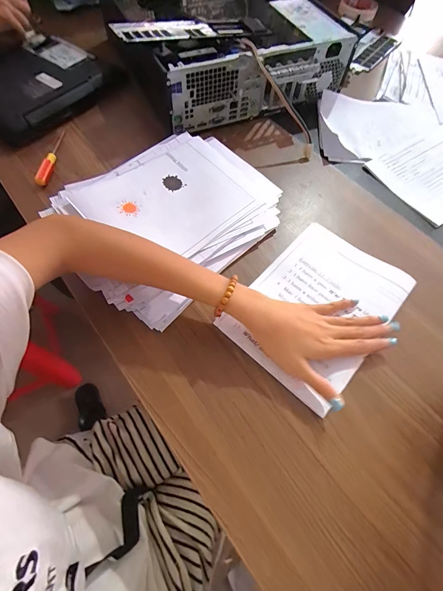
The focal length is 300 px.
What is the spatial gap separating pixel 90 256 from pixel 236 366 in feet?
0.60

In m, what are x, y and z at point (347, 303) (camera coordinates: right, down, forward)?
(0.149, 0.010, 0.353)

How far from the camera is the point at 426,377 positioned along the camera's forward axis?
32.0cm

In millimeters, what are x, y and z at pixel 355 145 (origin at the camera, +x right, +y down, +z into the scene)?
(223, -249, 496)

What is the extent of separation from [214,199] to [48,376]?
81.3cm

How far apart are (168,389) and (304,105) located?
1.814 feet

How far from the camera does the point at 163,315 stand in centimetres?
33.2

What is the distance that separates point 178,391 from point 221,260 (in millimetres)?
162

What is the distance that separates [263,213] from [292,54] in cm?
27.8

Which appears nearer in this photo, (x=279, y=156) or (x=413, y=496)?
(x=413, y=496)

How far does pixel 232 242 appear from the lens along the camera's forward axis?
1.236ft

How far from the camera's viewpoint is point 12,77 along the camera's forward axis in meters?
0.51

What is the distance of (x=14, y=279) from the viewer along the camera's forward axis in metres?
0.24

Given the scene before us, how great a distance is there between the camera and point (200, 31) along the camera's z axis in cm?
48.8

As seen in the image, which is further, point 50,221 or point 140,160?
point 140,160

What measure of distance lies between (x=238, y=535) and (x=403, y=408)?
19.9cm

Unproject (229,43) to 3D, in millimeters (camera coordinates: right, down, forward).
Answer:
(12, -410, 486)

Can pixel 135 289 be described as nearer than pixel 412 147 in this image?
Yes

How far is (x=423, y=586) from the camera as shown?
0.24 metres

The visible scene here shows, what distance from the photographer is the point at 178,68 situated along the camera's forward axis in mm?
408

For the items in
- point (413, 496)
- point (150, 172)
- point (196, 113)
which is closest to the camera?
point (413, 496)

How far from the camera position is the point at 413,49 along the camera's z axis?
2.087 ft

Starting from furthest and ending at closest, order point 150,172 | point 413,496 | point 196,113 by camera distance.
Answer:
point 196,113
point 150,172
point 413,496
